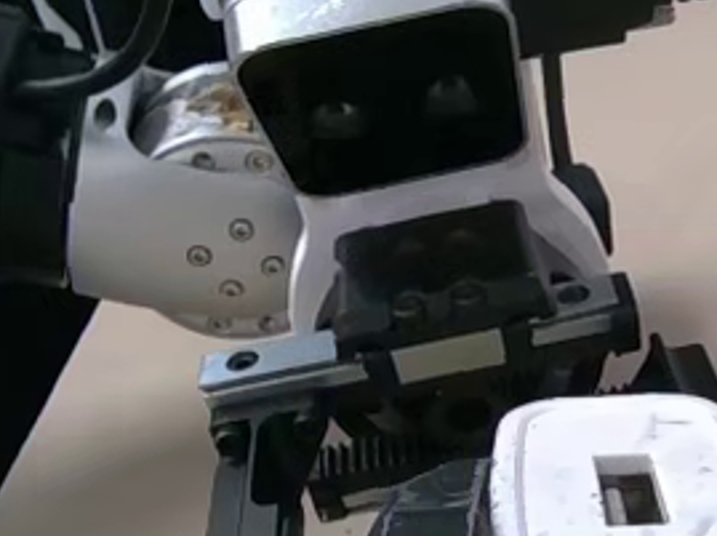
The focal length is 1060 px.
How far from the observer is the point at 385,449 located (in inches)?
7.29

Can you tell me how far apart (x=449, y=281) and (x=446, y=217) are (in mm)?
15

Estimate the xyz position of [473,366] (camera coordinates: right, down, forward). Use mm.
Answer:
(19, 16, 175)

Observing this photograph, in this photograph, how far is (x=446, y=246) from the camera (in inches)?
7.26

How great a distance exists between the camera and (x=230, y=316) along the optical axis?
0.910 feet

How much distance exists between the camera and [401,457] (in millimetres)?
184

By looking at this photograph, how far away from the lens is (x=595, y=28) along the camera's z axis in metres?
0.17

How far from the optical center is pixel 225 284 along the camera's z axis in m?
0.27

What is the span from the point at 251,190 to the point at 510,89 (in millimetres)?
106

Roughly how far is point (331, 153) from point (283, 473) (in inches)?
2.13

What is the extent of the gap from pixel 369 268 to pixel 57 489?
186 millimetres

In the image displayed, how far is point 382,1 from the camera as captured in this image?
6.14 inches

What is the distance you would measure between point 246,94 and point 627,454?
0.10 meters

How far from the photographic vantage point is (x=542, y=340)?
6.82 inches

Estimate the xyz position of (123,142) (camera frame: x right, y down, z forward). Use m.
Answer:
(-0.053, -0.028, 0.262)

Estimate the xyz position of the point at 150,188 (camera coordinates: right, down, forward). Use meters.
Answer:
(-0.047, -0.018, 0.262)

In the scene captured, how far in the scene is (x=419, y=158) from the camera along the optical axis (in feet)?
0.59
